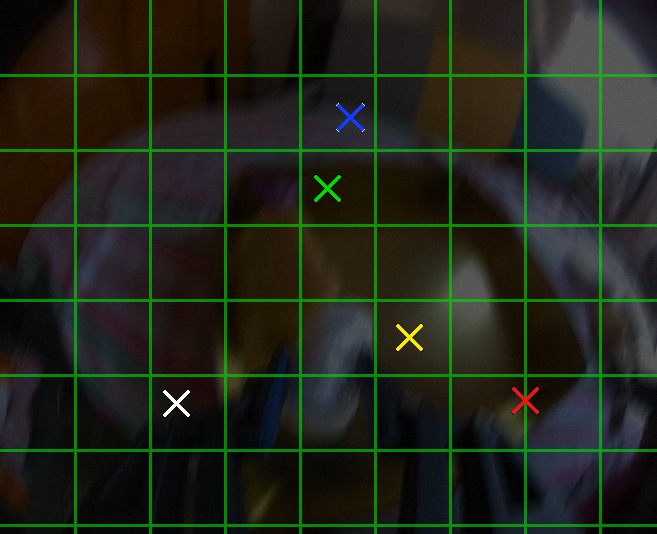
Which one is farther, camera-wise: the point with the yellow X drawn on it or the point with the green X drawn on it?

point with the green X drawn on it

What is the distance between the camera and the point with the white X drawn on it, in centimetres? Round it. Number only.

15

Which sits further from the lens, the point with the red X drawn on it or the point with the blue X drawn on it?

point with the blue X drawn on it

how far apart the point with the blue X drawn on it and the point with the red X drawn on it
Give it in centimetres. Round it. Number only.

52

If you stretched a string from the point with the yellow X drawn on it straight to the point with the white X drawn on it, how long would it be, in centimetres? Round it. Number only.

19

